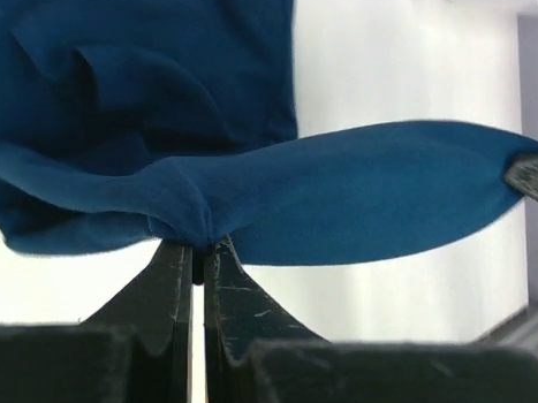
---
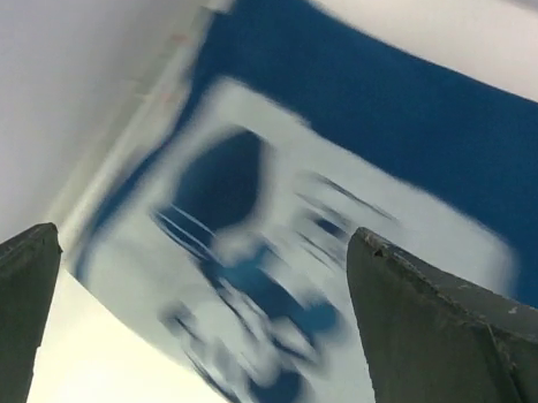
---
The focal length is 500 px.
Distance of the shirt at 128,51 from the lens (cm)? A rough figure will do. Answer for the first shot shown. It's about 28 centimeters away.
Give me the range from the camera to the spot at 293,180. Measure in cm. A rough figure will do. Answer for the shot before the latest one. Estimated at 17 centimeters.
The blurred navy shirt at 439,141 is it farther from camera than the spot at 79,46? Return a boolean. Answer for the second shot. false
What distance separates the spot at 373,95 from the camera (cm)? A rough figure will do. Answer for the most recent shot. The depth is 28 centimeters.
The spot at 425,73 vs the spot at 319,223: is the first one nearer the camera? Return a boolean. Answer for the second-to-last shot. false
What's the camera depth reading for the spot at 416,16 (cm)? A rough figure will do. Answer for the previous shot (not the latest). Its depth is about 51 centimeters.
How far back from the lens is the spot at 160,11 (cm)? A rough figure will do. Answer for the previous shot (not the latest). Its depth is about 31 centimeters.
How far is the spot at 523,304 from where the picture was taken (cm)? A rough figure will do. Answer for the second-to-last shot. Around 71 centimeters.
